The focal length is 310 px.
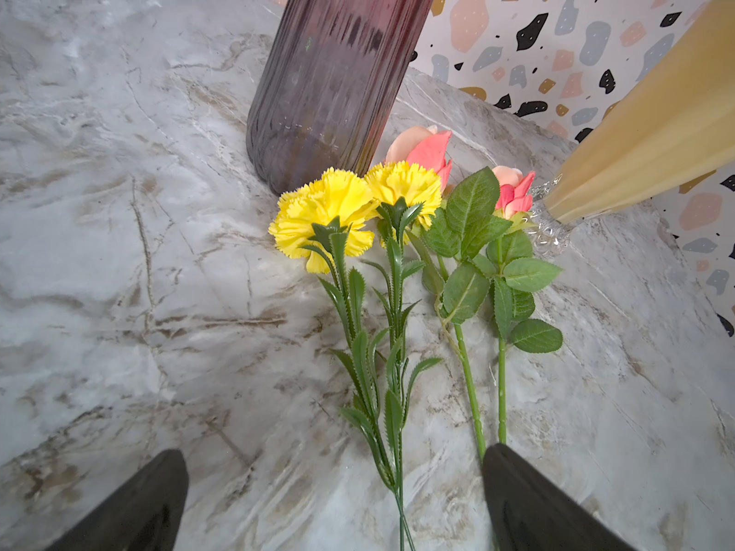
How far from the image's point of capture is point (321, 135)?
20.7 cm

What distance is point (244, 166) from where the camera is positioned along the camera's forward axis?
0.793 ft

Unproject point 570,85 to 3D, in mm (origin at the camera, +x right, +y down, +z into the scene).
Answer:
(317, -282, 542)

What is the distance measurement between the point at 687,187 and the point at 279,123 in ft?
2.498

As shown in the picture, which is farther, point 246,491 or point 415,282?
point 415,282

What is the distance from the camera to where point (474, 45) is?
46.6 centimetres

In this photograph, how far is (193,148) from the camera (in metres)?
0.227

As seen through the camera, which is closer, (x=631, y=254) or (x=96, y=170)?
(x=96, y=170)

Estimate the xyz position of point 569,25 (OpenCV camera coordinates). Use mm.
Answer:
(270, -319, 468)

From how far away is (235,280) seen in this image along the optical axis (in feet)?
0.653

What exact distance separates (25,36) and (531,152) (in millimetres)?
558

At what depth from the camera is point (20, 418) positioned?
0.406 feet

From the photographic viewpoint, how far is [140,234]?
182mm

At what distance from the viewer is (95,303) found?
156 mm

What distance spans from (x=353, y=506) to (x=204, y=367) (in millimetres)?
115

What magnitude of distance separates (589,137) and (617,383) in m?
0.228

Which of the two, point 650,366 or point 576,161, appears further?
point 650,366

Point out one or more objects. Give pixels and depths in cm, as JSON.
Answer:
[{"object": "purple vase", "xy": [326, 86], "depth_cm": 19.3}]
